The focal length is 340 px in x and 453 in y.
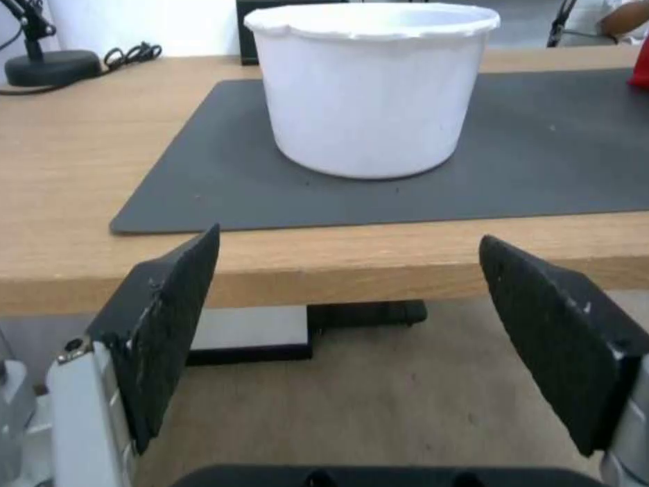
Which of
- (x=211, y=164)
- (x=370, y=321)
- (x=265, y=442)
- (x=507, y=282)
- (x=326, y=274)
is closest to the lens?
(x=507, y=282)

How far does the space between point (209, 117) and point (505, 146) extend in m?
0.363

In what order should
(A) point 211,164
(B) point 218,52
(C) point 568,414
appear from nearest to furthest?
(C) point 568,414 → (A) point 211,164 → (B) point 218,52

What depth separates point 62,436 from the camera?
6.1cm

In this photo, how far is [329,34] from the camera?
0.242 meters

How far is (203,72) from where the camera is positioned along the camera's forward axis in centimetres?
65.2

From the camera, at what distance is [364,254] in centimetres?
25.1

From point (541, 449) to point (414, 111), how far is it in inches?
40.87

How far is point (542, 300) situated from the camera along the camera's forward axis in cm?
9.4

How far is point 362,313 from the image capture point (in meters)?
1.328

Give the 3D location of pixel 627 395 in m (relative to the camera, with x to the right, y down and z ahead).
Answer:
(0.067, 0.025, 0.074)

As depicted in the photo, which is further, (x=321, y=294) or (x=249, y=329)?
(x=249, y=329)

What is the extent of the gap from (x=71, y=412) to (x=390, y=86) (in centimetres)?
25.8

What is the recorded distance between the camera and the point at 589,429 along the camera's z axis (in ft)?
0.260

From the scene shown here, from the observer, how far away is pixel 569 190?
0.302 metres

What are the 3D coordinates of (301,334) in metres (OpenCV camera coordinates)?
(-0.084, 0.244, 1.210)

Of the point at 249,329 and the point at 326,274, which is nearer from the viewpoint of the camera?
the point at 326,274

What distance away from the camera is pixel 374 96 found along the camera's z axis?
0.273 meters

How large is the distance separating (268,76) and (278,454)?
882 mm

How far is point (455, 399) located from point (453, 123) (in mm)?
950

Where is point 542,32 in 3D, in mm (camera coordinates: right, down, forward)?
(1867, -1357, 2890)

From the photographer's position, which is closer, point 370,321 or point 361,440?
point 361,440

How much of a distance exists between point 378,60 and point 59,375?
245mm
